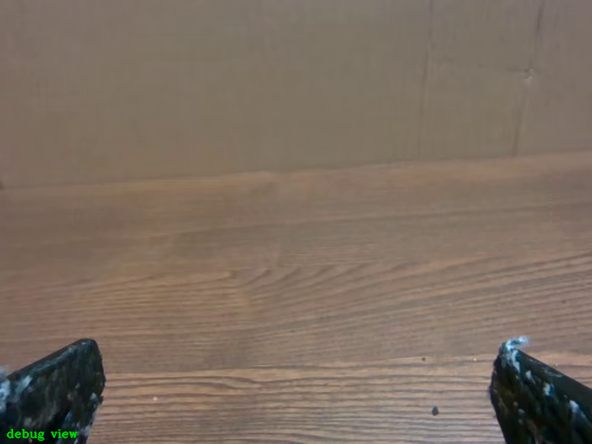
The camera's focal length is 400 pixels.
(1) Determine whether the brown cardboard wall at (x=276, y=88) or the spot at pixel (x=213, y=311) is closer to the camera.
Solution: Looks like the spot at pixel (x=213, y=311).
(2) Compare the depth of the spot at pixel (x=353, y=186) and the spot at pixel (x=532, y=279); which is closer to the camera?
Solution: That's the spot at pixel (x=532, y=279).
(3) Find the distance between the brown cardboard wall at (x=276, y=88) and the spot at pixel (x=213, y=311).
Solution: 34.3 cm
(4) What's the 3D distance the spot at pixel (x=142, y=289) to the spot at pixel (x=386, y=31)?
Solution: roughly 43.9 cm
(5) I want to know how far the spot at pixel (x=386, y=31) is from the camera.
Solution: Approximately 52.8 cm.
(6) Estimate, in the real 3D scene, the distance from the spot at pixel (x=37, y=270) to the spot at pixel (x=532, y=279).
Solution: About 50.3 cm.
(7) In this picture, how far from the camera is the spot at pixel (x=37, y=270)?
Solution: Looks like 43.8 cm.
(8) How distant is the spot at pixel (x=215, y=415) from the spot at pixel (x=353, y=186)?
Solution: Just about 36.1 cm.
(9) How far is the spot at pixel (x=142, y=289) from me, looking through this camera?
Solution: 39.5 cm, roughly.
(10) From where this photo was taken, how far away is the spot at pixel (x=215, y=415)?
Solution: It's about 27.0 cm away.
